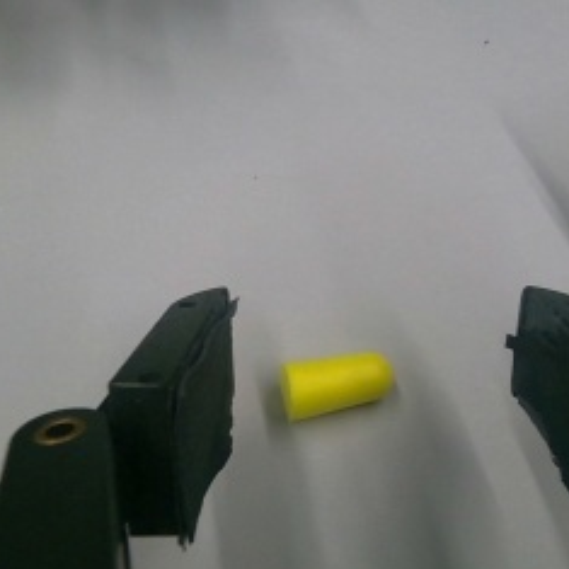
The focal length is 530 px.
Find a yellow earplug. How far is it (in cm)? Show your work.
Position in the image: (330, 383)
Endpoints: (284, 393), (391, 371)
Apparent size = sqrt((391 - 284)^2 + (393 - 371)^2) = 109 px
Physical size: about 2.4 cm
Distance = focal length * physical size / apparent size = 530 * 2.4 / 109 = 11.7 cm
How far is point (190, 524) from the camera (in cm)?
6.7
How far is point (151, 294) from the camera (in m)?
0.13
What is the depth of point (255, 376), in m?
0.12
